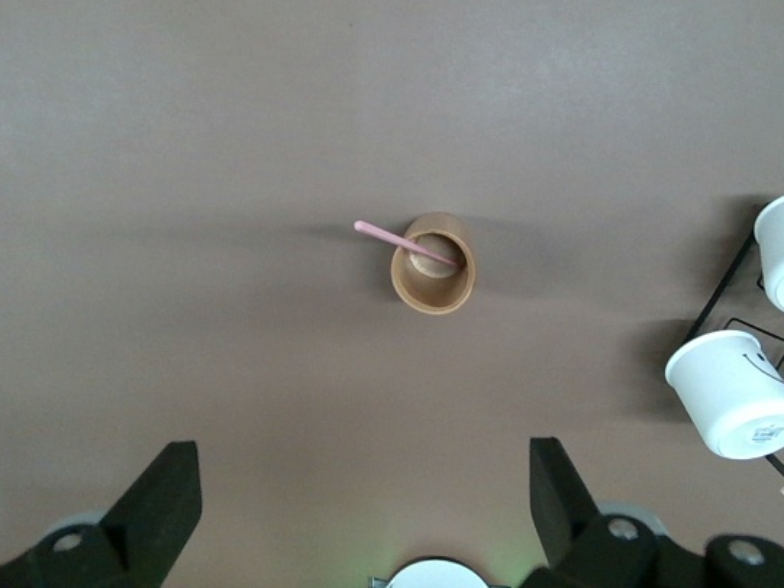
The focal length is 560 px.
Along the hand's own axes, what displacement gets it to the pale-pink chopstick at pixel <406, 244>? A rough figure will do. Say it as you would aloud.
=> Right: two centimetres / up: two centimetres / forward: thirty-six centimetres
